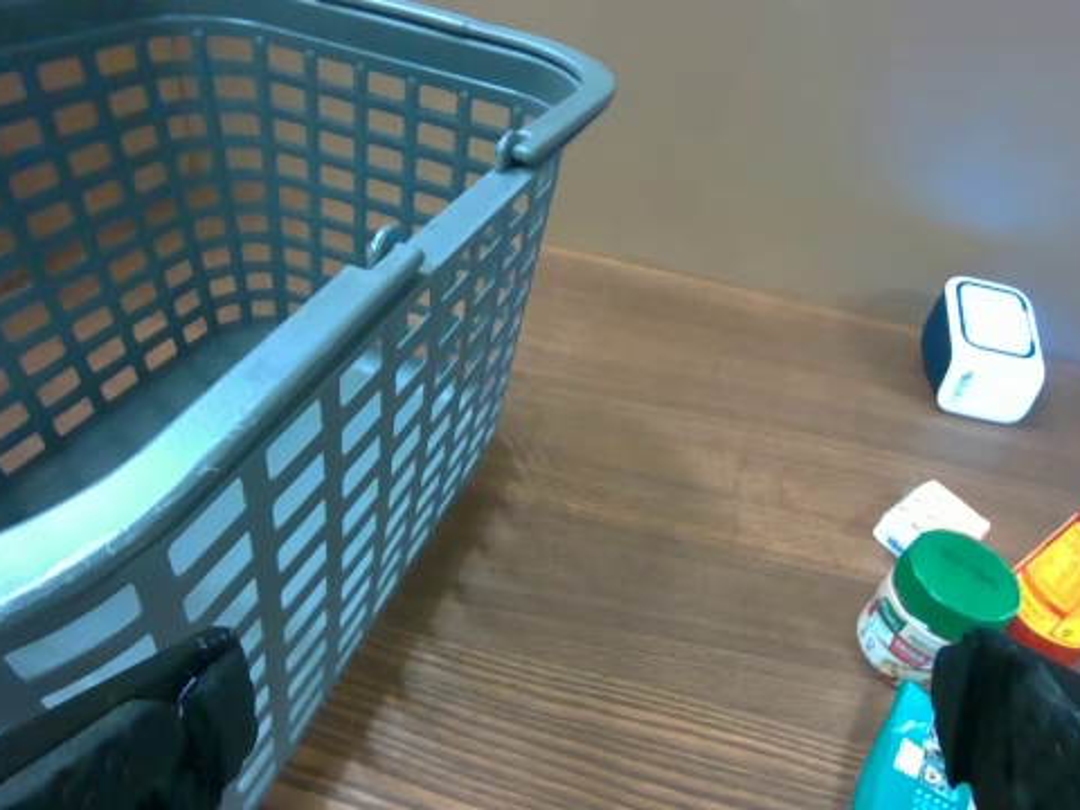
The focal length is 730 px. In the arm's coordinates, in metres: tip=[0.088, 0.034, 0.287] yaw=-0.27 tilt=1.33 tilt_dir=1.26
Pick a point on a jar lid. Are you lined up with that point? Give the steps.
Jar lid: at (955, 583)
Spot straight below the gripper: below the image
Offset right in the image ≈ 0.241 m
Offset up in the image ≈ 0.205 m
Image right, in the arm's axes = (cos(yaw), sin(yaw)) = (cos(-0.27), sin(-0.27)) = (0.964, -0.267)
Image up, in the arm's axes = (-sin(yaw), cos(yaw)) = (0.267, 0.964)
Move = offset right * image right + offset up * image up = 0.241 * (0.964, -0.267) + 0.205 * (0.267, 0.964) = (0.287, 0.133) m
Target = tip + move = (0.088, 0.034) + (0.287, 0.133) = (0.375, 0.167) m
Distance to move = sqrt(0.287^2 + 0.133^2) = 0.316 m
Lined up (within 0.02 m)? 0.316 >= 0.02, so no
